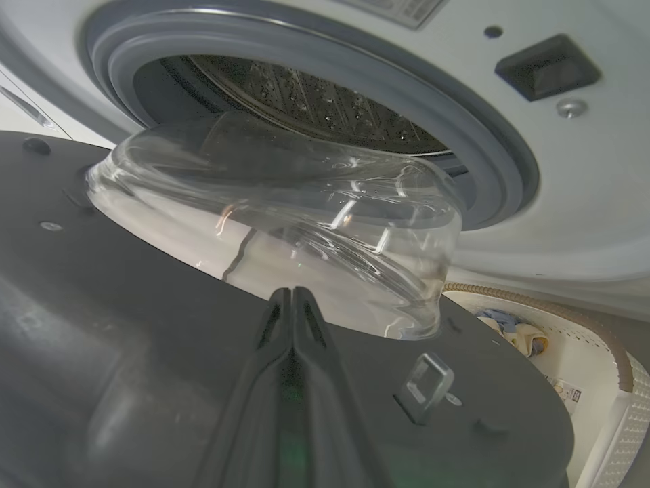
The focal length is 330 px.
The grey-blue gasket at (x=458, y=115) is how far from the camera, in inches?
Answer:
about 5.5 in
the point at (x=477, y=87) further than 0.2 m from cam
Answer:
no
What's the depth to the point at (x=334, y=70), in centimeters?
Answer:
about 12.9 cm
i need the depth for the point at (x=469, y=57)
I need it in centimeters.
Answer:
about 10.7 cm
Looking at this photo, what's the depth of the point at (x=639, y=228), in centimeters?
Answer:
about 20.4 cm
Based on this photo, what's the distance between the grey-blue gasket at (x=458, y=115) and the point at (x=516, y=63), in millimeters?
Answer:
about 38 mm
